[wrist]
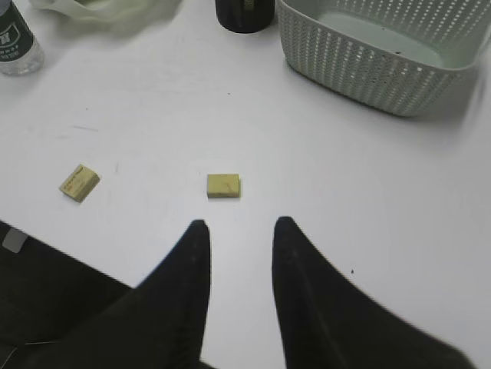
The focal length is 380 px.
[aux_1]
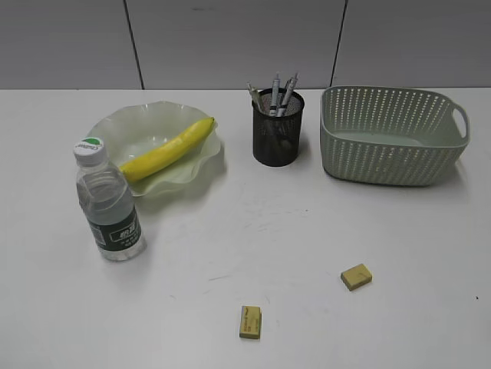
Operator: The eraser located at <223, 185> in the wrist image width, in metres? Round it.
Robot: 0.03
